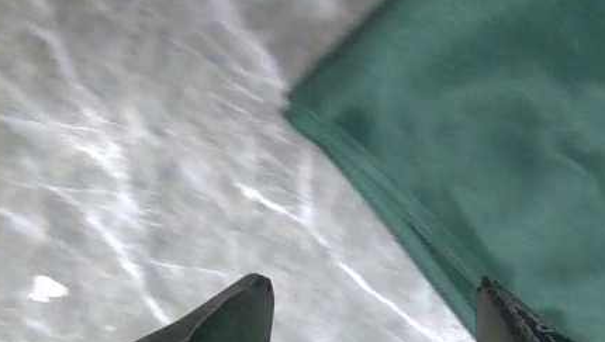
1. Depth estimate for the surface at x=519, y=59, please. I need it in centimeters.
Approx. 20.4 centimeters
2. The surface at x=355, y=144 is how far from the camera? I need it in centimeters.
Approx. 21.8 centimeters
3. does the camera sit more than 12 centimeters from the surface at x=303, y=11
Yes
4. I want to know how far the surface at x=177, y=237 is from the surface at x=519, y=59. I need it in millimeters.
Approx. 140 millimeters
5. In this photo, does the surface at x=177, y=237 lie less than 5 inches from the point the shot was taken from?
No
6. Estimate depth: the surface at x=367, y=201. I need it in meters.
Approx. 0.225 meters
